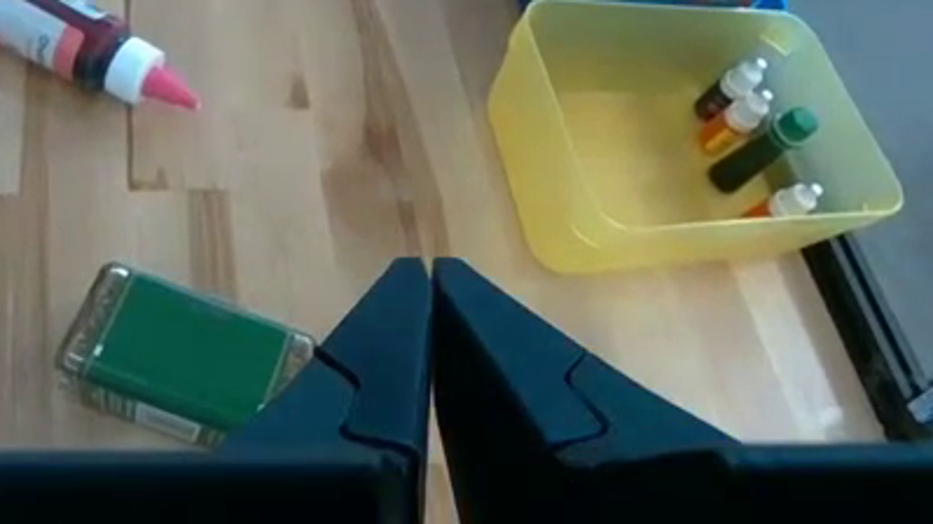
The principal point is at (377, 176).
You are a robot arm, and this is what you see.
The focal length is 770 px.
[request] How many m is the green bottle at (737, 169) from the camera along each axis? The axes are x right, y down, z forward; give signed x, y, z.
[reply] [0.202, -0.001, 0.418]
